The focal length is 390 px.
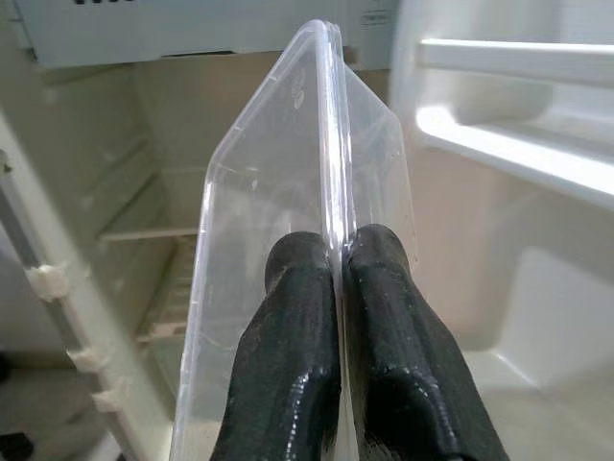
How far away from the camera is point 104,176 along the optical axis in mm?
505

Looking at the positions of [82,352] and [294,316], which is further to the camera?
[82,352]

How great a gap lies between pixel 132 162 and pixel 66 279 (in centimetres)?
21.6

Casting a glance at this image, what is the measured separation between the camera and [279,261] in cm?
8.1

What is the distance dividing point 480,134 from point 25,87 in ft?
1.376

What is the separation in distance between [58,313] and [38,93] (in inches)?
9.33

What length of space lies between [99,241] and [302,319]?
1.622 feet

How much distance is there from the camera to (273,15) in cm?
37.1

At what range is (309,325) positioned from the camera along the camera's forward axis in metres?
0.062

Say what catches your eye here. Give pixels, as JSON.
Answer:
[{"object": "clear plastic container", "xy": [278, 201]}]

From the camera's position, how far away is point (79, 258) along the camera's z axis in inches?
17.55

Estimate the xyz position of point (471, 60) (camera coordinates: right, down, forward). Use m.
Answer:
(0.088, -0.089, 0.208)

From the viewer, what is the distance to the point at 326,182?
0.328ft

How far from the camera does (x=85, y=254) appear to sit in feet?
1.501

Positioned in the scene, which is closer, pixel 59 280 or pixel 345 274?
pixel 345 274

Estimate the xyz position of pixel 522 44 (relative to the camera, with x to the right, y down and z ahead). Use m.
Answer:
(0.105, -0.089, 0.189)

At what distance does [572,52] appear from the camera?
0.558 feet

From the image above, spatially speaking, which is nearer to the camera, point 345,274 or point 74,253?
point 345,274
